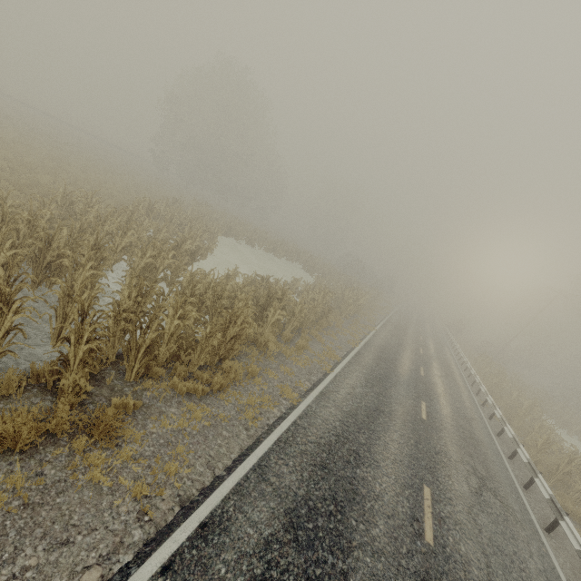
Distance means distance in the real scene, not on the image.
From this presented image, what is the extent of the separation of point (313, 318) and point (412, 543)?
11.3 m

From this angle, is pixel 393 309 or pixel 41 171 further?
pixel 393 309

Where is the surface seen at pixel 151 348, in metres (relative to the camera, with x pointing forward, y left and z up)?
(7.12, 3.42, -1.41)

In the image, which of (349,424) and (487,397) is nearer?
(349,424)

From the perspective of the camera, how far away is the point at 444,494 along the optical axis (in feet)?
24.6

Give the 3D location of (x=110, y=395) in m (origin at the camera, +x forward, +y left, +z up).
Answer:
(5.59, 3.47, -2.02)

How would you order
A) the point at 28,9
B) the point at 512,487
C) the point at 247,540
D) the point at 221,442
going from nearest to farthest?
the point at 247,540 → the point at 221,442 → the point at 512,487 → the point at 28,9

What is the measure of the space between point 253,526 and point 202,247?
13737mm

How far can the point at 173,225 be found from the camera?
55.5 feet

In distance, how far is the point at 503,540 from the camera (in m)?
7.08

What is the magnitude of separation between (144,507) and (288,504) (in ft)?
7.70

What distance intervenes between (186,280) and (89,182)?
13360 mm

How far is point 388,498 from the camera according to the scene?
6363mm

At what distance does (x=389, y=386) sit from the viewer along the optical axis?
12.5m

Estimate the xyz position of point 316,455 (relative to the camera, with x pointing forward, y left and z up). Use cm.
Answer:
(657, -58, -372)

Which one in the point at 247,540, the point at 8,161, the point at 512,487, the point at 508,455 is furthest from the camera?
the point at 8,161

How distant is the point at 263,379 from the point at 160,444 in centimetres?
380

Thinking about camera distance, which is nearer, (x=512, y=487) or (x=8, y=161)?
(x=512, y=487)

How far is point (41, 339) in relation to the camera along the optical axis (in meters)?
6.36

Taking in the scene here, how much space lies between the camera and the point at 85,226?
9742 millimetres

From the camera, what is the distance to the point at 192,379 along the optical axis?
6.98 meters
